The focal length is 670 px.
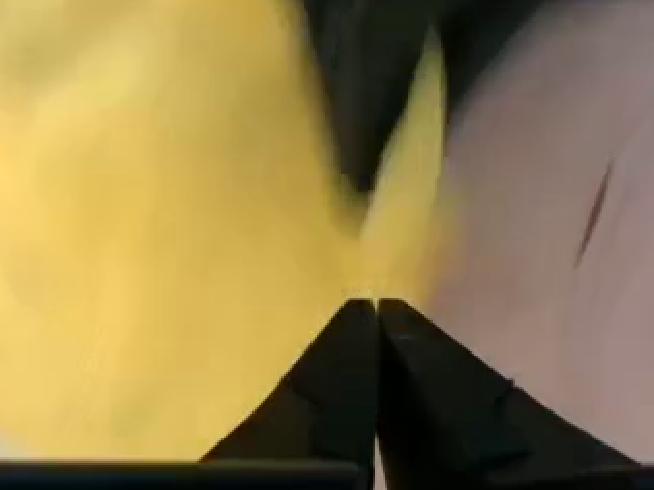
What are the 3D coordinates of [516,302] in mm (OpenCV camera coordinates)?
(52, 16, 187)

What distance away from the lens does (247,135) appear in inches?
7.31

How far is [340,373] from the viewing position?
79mm

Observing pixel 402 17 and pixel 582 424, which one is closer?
pixel 402 17

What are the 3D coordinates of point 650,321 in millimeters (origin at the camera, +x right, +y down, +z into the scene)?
(89, 21, 186)

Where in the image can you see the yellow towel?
(402, 226)

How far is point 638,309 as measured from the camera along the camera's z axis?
0.186 metres

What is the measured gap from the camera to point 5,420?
0.192 metres

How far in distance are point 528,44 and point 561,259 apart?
2.38 inches

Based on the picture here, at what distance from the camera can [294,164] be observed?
18.6 centimetres

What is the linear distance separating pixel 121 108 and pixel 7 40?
39mm

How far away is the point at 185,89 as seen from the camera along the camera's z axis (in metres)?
0.185

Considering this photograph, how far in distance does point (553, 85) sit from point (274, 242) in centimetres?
8.9

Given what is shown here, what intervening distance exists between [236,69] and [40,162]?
6.3 centimetres

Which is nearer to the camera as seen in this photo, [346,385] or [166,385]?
[346,385]

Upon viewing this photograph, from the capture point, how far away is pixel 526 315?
18.7cm

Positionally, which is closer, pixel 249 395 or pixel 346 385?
pixel 346 385

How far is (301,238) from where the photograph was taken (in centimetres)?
18.7
